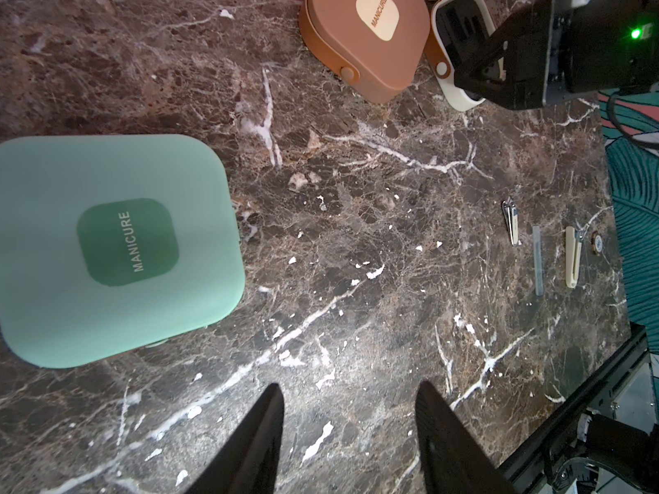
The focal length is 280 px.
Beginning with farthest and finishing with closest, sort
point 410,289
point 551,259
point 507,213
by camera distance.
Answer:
point 551,259
point 507,213
point 410,289

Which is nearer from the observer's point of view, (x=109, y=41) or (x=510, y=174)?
(x=109, y=41)

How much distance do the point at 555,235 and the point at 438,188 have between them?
24.6 cm

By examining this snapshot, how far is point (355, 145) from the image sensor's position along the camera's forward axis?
0.810 ft

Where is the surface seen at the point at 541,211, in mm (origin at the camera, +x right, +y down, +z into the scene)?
(306, -48, 377)

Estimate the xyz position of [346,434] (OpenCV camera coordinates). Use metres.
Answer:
(0.015, 0.146, 0.234)

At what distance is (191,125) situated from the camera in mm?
192

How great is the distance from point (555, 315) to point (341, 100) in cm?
41.0

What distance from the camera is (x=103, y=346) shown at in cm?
14.8

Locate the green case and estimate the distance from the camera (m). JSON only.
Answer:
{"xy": [105, 248], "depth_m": 0.150}

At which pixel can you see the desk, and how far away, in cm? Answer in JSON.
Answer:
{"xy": [386, 299], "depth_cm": 25.6}

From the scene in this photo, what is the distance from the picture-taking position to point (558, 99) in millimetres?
200

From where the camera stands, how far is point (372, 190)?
0.253 metres

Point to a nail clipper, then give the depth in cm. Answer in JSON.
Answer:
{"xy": [510, 221], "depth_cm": 34.1}

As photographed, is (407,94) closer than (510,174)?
Yes

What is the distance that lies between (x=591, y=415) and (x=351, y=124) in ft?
1.666

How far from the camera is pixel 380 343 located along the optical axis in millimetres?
251

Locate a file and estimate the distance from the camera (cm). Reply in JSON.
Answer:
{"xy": [537, 260], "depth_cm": 36.8}

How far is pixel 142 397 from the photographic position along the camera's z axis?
0.177 meters

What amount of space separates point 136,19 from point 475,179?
332mm

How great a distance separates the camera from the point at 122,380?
0.173m
